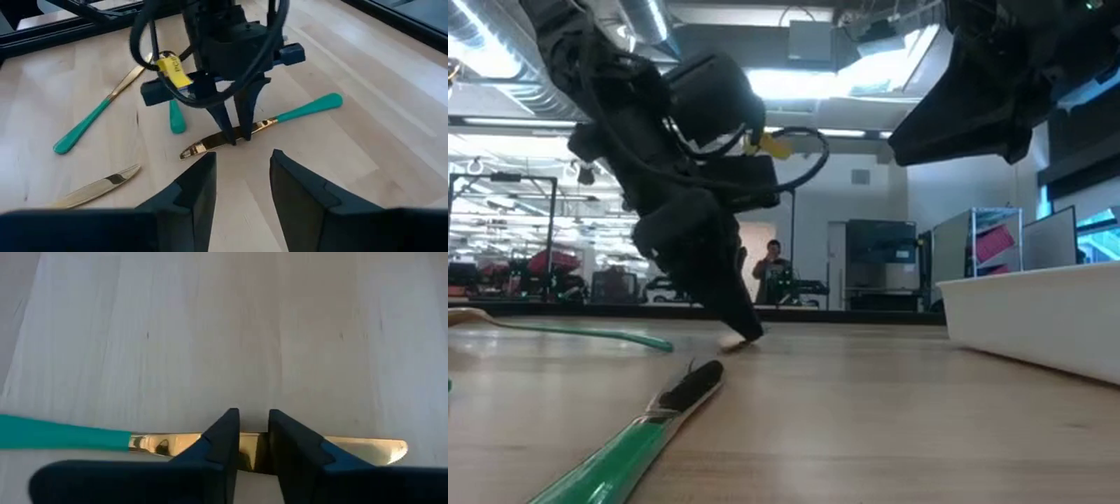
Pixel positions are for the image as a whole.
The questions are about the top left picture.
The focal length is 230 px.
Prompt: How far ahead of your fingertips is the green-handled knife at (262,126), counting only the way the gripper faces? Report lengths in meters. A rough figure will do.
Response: 0.18

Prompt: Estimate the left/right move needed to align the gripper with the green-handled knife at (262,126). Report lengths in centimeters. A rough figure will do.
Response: right 4

